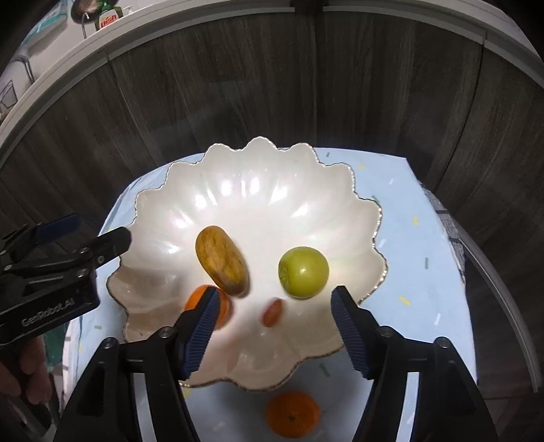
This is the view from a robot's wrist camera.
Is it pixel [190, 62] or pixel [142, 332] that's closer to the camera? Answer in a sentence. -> It's pixel [142, 332].
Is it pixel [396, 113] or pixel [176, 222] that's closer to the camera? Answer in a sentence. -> It's pixel [176, 222].
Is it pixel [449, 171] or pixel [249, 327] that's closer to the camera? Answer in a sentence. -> It's pixel [249, 327].
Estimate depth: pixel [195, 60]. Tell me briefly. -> Close to 31.0 centimetres.
